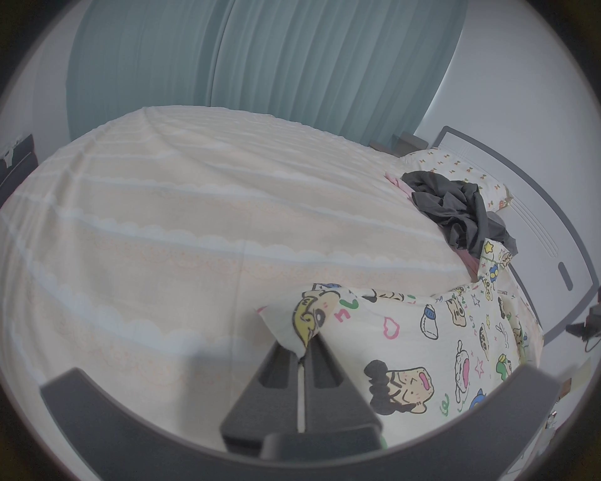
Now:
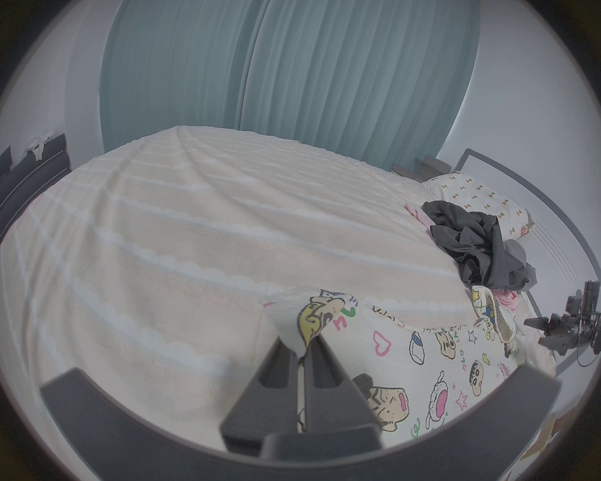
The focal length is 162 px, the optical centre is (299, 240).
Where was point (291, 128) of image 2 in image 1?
[264, 105]
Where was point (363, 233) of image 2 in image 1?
[346, 194]
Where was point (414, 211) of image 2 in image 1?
[394, 180]
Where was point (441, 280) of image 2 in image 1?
[428, 241]
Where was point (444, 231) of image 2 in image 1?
[426, 197]
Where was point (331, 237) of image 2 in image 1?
[313, 196]
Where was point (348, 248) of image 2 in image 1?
[332, 207]
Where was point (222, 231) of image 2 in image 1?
[191, 193]
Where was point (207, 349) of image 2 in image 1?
[174, 323]
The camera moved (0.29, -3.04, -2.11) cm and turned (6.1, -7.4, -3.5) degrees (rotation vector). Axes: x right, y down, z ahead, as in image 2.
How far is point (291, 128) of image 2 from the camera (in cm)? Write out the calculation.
Same point in image 1: (264, 105)
Lens distortion: too large to triangulate
Depth by eye ≈ 102.6 cm
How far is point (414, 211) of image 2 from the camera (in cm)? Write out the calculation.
Same point in image 1: (394, 180)
Lens distortion: too large to triangulate
Depth by eye ≈ 44.3 cm
